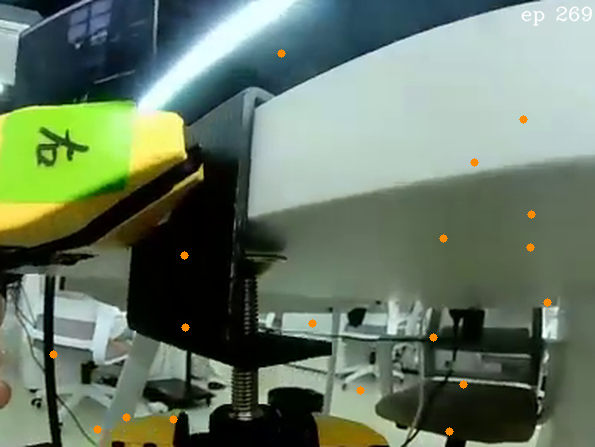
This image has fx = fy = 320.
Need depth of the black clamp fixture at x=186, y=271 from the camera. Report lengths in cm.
6.8
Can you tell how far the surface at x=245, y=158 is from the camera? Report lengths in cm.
6.2
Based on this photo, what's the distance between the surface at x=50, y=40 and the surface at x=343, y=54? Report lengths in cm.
265.2
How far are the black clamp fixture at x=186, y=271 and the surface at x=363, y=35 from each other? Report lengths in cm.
311.5
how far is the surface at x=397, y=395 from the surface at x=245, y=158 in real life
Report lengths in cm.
96.4
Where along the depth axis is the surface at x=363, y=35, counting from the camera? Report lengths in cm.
257.2
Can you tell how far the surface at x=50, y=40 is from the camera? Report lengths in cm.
71.0
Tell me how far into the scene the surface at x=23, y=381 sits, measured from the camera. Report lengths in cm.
122.5
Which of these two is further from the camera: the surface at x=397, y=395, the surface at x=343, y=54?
surface at x=343, y=54
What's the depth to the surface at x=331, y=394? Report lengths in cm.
116.0
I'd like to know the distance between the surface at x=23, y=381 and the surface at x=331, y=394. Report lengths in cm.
177.2
